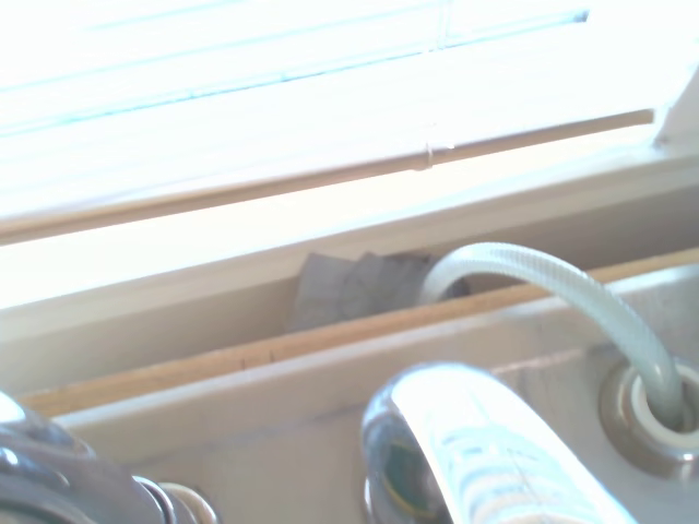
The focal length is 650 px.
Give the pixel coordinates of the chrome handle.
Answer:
[481,459]

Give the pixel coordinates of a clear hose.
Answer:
(546, 286)

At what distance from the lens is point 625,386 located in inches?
11.36
